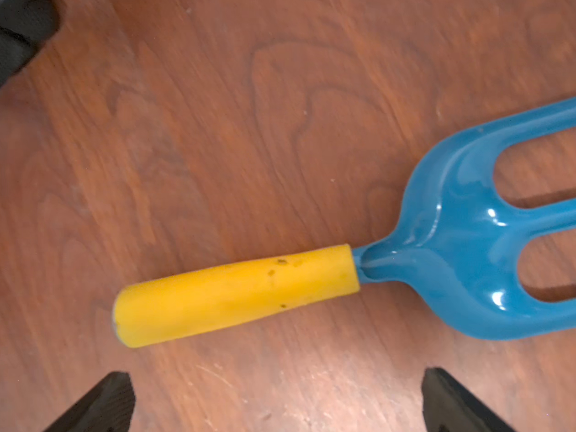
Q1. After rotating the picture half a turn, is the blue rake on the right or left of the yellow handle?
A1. left

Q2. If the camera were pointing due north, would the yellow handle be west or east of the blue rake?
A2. west

